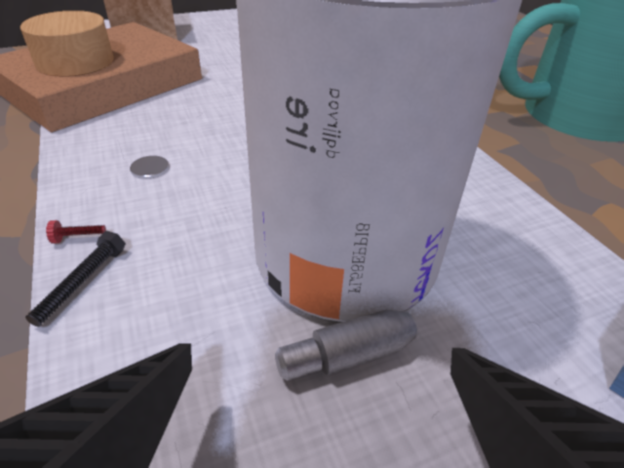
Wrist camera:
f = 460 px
Q: How long would a straight line from pixel 405,276 to the box at 104,89 be?
A: 21.6 cm
Q: Based on this photo, what's the distance between the bolt at 77,278 and the coin at 149,167?
A: 8.1 cm
Q: Distance of the box at 104,89 from the lens?
A: 26.7 cm
Q: Guess how far the plug at 347,344 is from the lens.
A: 14.0 cm
Q: How much distance separates the camera from the cylinder at 67,43?
A: 25.1 cm
Q: Give the depth of the mug at 573,68 relative to the camera.
A: 25.7 cm
